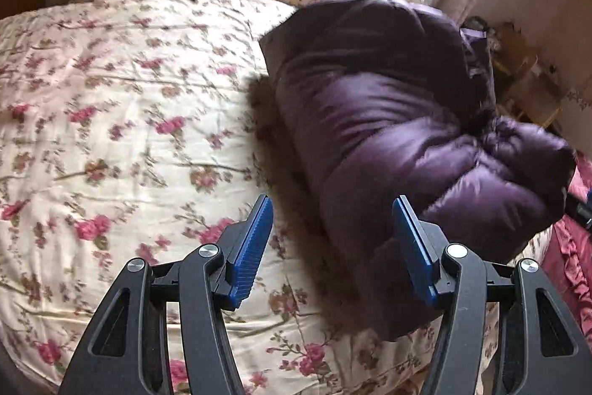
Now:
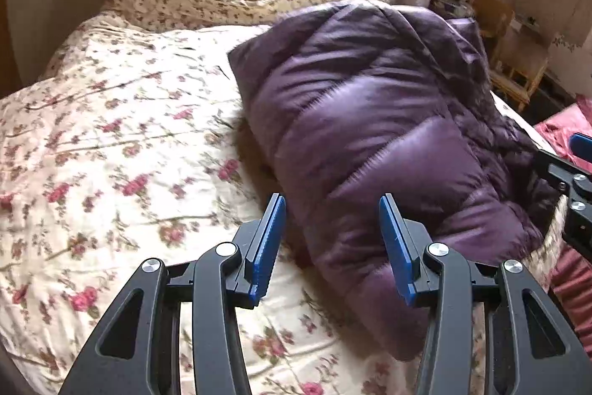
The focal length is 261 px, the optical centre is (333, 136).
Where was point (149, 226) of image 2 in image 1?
[180, 167]
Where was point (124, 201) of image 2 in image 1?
[157, 138]
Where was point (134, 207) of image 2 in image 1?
[167, 146]
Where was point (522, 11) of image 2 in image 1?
[545, 59]
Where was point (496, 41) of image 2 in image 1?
[513, 80]
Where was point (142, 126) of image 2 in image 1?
[183, 71]
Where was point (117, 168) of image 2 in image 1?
[153, 105]
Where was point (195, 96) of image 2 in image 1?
[239, 57]
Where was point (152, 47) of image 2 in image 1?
[194, 0]
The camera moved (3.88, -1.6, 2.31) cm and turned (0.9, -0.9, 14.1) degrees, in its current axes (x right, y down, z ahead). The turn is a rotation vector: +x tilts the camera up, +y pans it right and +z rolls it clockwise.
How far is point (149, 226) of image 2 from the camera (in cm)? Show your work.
In image 1: (180, 167)
Lens distortion: too large to triangulate
Estimated depth ≈ 16.6 cm
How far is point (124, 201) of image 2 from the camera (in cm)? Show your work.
In image 1: (157, 138)
Lens distortion: too large to triangulate
Estimated depth ≈ 17.2 cm
